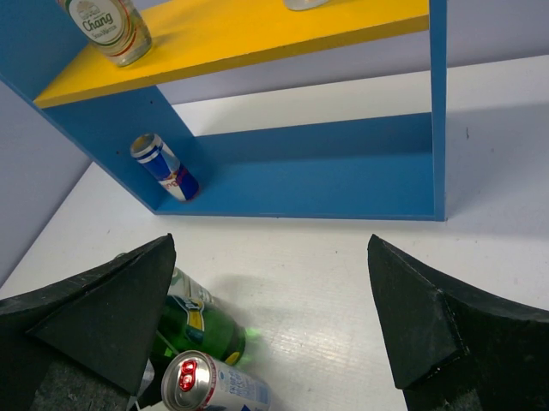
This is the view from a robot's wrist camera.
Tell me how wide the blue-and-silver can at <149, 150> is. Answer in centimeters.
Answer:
5.0 centimetres.
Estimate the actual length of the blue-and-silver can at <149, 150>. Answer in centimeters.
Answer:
14.2 centimetres.
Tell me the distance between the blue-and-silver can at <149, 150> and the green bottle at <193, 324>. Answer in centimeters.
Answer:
29.5 centimetres.
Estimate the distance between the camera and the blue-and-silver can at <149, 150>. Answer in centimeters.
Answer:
52.7 centimetres.
